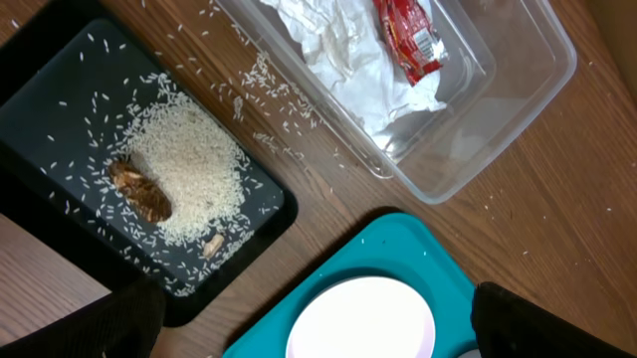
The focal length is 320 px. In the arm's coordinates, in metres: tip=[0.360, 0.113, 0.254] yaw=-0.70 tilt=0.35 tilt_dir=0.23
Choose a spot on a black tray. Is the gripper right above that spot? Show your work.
Black tray: pixel (45, 48)
Where the gripper would land: (267, 169)
Error right in the image ~ -0.191 m
Error up in the image ~ 0.110 m
Image right, in the arm's axes = (cos(yaw), sin(yaw)) = (cos(-0.70), sin(-0.70)) = (0.765, -0.644)
Image up, in the arm's axes = (-sin(yaw), cos(yaw)) = (0.644, 0.765)
Move = error right * image right + error up * image up = -0.191 * (0.765, -0.644) + 0.110 * (0.644, 0.765) = (-0.075, 0.207) m
Goal = tip + move = (0.360, 0.113) + (-0.075, 0.207) = (0.285, 0.320) m
Length of the move = sqrt((-0.075)**2 + 0.207**2) = 0.220 m
Lined up (within 0.02 m)? 0.220 >= 0.02, so no
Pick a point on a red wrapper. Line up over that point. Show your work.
Red wrapper: pixel (414, 43)
Where the gripper would land: (267, 169)
Error right in the image ~ 0.146 m
Error up in the image ~ 0.129 m
Image right, in the arm's axes = (cos(yaw), sin(yaw)) = (cos(-0.70), sin(-0.70)) = (0.765, -0.644)
Image up, in the arm's axes = (-sin(yaw), cos(yaw)) = (0.644, 0.765)
Move = error right * image right + error up * image up = 0.146 * (0.765, -0.644) + 0.129 * (0.644, 0.765) = (0.195, 0.005) m
Goal = tip + move = (0.360, 0.113) + (0.195, 0.005) = (0.555, 0.118) m
Length of the move = sqrt(0.195**2 + 0.005**2) = 0.195 m
Already lined up (within 0.02 m)? 0.195 >= 0.02, so no
